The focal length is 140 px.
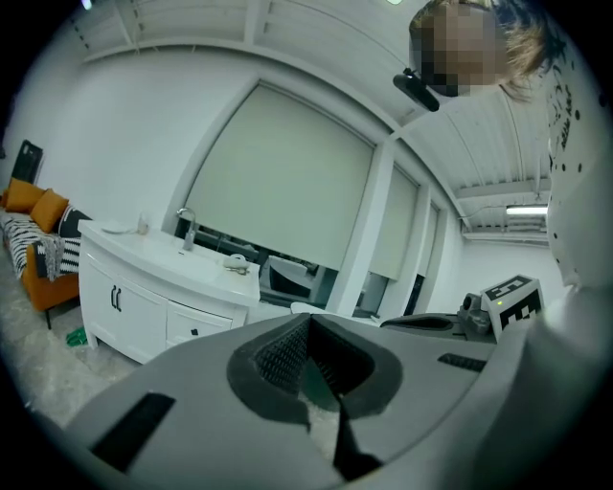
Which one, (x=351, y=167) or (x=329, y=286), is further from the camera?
(x=329, y=286)

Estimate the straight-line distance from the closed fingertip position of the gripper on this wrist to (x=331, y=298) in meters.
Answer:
1.440

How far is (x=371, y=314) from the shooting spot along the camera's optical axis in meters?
1.803

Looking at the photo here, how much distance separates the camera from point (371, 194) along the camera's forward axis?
139.4cm

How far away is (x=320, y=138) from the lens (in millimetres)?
1284

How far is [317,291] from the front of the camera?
173.3 cm

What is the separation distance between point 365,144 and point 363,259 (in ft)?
4.532

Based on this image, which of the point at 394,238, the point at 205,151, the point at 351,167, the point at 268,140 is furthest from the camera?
the point at 394,238

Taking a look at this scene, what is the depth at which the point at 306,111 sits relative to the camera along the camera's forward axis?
3.967ft

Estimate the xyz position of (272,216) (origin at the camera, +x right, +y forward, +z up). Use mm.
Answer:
(-295, 1192, 227)

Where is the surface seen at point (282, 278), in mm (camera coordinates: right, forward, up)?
(-328, 1829, -465)

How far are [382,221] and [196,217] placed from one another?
6.263 ft

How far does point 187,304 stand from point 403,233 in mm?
2285

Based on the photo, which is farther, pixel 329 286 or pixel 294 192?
pixel 329 286

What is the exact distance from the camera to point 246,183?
1.100 meters

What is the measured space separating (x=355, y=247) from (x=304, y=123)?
1.361 meters

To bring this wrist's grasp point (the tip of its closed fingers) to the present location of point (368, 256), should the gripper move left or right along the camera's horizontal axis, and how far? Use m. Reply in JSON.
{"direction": "right", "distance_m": 0.601}

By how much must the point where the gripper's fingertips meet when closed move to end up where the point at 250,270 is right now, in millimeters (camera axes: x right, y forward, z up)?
(-400, 838, -133)

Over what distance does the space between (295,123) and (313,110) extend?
1.056 feet

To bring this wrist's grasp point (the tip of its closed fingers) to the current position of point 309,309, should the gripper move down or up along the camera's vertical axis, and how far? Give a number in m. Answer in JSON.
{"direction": "down", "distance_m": 0.432}

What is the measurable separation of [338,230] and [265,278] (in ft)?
4.363

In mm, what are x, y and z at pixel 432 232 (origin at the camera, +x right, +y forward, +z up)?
(2228, 2095, 202)

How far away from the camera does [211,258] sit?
0.837 m

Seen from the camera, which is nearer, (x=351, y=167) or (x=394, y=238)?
(x=351, y=167)

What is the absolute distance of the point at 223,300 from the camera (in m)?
0.501

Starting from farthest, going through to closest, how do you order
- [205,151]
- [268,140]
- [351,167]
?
[351,167], [268,140], [205,151]

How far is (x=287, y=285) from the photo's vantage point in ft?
6.035
